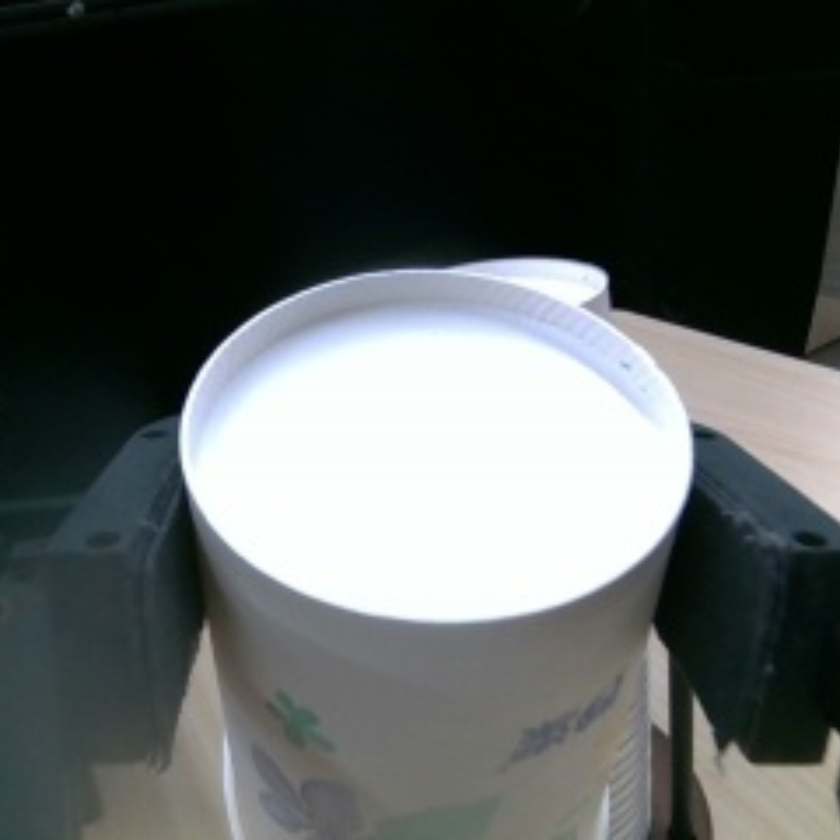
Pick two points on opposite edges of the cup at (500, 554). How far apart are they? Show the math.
Actual size ≈ 4.6 cm
Edges: (204, 554), (666, 554)
Size in the image = 666 − 204 = 462 px
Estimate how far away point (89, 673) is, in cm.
7.0
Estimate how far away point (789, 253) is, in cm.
129.8
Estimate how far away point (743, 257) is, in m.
1.36
